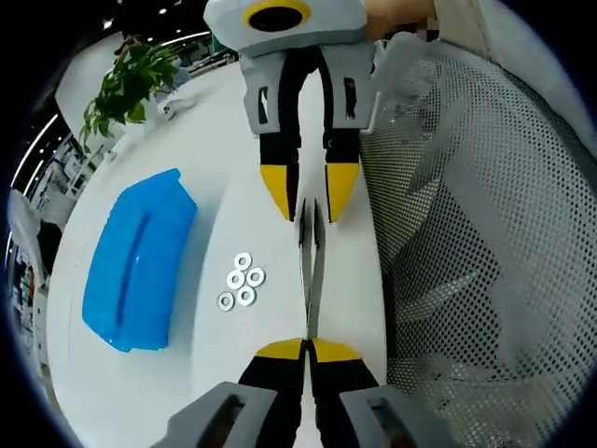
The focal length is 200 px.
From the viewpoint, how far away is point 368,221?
15.9cm

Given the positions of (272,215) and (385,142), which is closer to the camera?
(272,215)

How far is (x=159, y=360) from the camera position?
11.6 centimetres

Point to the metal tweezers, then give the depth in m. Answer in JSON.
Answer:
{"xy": [311, 271], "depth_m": 0.144}

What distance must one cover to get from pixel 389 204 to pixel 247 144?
19.7 cm

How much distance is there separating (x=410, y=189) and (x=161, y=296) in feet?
0.820

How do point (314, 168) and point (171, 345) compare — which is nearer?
point (171, 345)

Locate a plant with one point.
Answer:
(130, 84)

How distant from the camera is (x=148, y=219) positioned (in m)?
0.192

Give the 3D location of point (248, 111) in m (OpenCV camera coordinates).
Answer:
(-0.041, -0.087, 0.104)

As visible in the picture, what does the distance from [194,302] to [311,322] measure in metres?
0.100

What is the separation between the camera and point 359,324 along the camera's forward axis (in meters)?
0.123

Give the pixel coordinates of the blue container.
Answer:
(139, 261)

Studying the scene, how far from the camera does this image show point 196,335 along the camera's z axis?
0.128 metres

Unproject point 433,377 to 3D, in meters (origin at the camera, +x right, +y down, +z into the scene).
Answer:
(0.085, 0.092, 0.093)

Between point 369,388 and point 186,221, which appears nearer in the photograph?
point 369,388

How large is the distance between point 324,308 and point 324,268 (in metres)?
0.030

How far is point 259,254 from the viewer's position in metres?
0.155

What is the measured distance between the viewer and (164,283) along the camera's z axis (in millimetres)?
134

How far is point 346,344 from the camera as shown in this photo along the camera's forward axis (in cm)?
11.8
